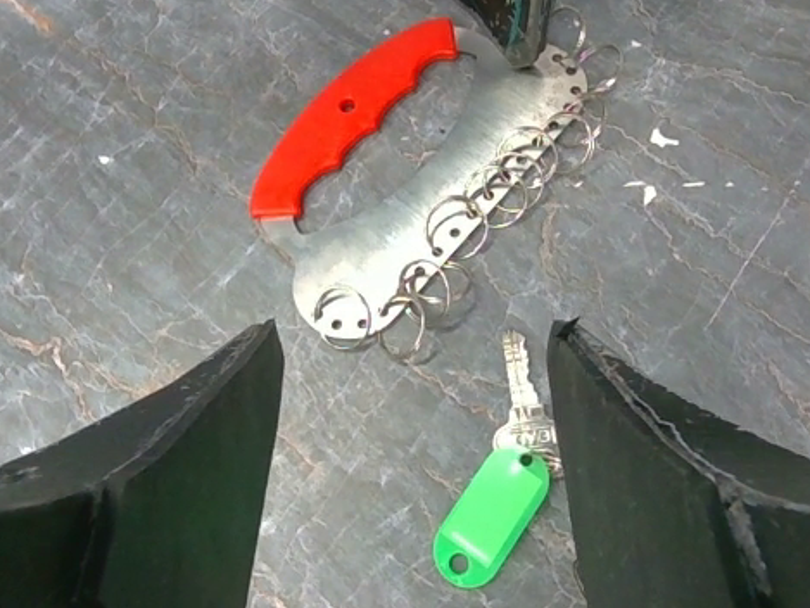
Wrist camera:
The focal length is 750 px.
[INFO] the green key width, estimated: 21 mm
